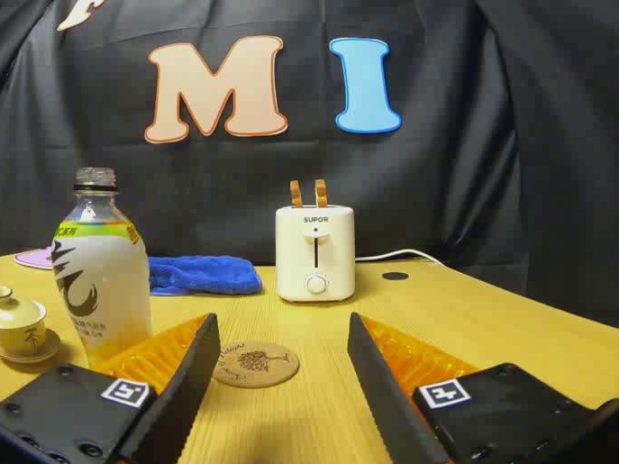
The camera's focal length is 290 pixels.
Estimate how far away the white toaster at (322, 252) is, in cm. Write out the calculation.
Real size ≈ 13.2 cm
Edges: (276, 254), (354, 252)
Size in pixels = √((354 - 276)² + (254 - 252)²) = 78 px
Depth = focal length × real size / size in pixels = 290 × 13.2 / 78 = 49.1 cm
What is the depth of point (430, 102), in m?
0.748
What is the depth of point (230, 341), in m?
0.312
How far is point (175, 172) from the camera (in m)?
0.760
